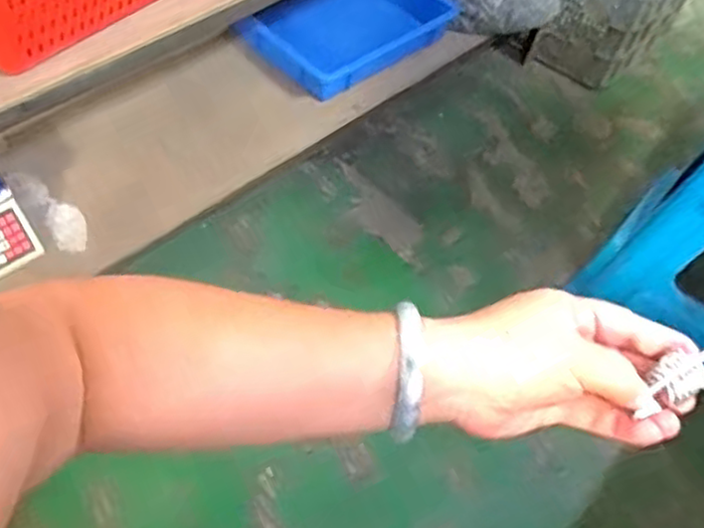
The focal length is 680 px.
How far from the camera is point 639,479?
119.9 cm

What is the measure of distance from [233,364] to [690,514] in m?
1.055

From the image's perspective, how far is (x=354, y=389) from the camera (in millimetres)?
343

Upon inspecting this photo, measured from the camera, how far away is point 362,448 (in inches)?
43.45

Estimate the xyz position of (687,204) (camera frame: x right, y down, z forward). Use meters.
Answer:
(0.483, -0.094, 1.080)

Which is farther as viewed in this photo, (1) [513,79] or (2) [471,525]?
(1) [513,79]

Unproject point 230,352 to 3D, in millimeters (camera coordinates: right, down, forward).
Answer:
(-61, 43, 334)

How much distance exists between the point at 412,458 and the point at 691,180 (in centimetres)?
59.1

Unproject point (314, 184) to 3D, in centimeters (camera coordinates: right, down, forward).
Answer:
(-8.2, -17.0, 142.5)

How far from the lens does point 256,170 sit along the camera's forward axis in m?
1.177

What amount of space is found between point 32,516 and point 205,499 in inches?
9.94

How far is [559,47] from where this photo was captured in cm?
172.7

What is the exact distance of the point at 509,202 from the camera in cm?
148.5

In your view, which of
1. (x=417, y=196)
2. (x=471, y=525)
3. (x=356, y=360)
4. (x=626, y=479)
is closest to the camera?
(x=356, y=360)

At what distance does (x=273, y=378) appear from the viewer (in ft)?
1.099

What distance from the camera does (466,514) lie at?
42.36 inches

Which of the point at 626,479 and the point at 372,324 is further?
the point at 626,479

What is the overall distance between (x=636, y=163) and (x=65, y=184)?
1.183 m

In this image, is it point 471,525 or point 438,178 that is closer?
point 471,525

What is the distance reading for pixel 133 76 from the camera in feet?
4.058

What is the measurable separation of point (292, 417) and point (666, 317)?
3.011ft

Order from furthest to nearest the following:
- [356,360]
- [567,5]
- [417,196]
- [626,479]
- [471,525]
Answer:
[567,5]
[417,196]
[626,479]
[471,525]
[356,360]

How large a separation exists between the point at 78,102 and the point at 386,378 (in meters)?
1.063
